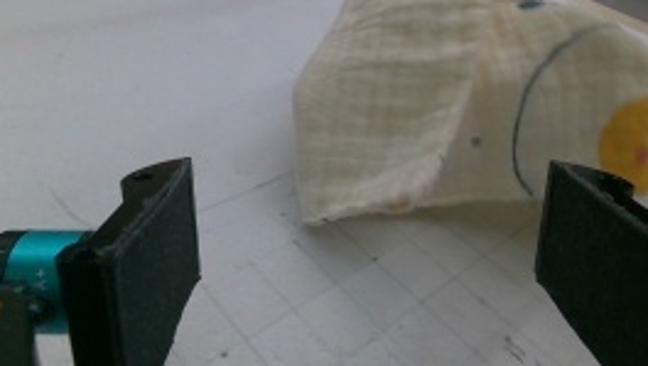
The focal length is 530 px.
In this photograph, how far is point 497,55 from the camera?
0.20 meters

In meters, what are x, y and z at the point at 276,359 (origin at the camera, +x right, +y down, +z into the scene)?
(-0.015, 0.054, 0.162)

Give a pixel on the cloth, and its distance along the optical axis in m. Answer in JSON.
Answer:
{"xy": [435, 109], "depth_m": 0.187}

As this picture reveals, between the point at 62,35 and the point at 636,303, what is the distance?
305mm

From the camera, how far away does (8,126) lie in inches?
8.88

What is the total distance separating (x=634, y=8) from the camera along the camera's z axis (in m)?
2.68

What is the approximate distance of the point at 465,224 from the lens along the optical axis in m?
0.23

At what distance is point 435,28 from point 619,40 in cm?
7.1

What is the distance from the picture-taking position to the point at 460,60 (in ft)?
0.61

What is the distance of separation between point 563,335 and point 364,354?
74mm

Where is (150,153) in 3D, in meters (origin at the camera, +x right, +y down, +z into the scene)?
(-0.074, -0.013, 0.226)

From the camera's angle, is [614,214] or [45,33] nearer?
[614,214]

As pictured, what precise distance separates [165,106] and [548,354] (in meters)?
0.19

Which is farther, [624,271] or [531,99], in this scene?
[531,99]

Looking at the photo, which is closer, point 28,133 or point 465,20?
point 465,20

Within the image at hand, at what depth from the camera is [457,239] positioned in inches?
8.53

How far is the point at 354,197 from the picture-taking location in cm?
19.2

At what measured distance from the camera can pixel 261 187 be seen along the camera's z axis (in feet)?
0.73
